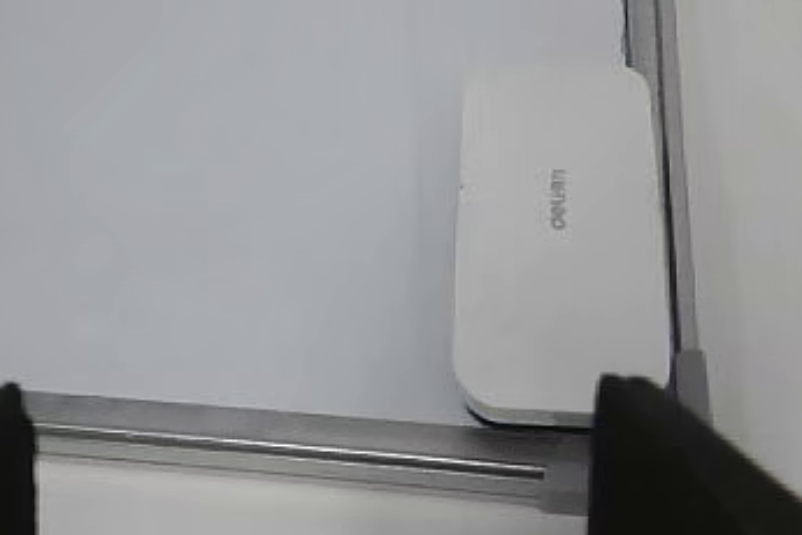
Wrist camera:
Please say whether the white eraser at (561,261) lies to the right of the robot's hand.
Yes.
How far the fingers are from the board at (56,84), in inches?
I estimate 14 inches.
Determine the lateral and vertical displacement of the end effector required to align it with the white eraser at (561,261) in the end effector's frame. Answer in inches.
You'd move 3 inches to the right and 3 inches down.
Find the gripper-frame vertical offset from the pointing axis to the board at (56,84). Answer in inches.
The gripper's vertical error to the board at (56,84), expressed in its own frame, is 3 inches down.
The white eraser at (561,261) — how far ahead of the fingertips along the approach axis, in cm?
About 21 centimetres.
